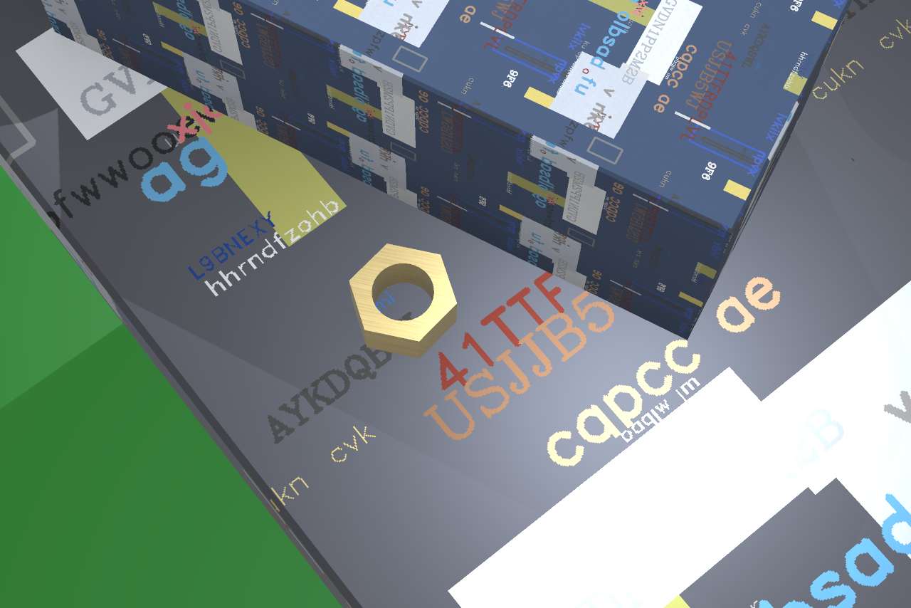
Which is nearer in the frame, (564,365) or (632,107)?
(632,107)

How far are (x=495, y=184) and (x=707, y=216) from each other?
6.3 cm

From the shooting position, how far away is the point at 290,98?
0.416 metres

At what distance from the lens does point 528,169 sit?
382 millimetres

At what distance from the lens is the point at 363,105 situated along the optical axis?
0.397m

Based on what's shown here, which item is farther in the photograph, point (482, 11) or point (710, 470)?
point (710, 470)

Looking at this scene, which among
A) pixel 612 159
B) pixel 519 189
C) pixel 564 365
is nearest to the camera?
pixel 612 159

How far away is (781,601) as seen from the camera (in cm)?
39.9

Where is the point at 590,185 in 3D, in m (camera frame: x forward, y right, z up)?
(0.374, 0.032, 0.029)

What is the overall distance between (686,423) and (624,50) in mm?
104

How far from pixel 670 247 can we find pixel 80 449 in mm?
871

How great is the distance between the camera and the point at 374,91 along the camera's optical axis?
1.272 feet

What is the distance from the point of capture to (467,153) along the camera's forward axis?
0.392 metres

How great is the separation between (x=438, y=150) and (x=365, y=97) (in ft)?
0.076

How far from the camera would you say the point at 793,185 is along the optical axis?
0.443 m

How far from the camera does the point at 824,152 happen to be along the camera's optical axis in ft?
1.467

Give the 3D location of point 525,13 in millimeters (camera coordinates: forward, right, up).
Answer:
(380, 17, 71)
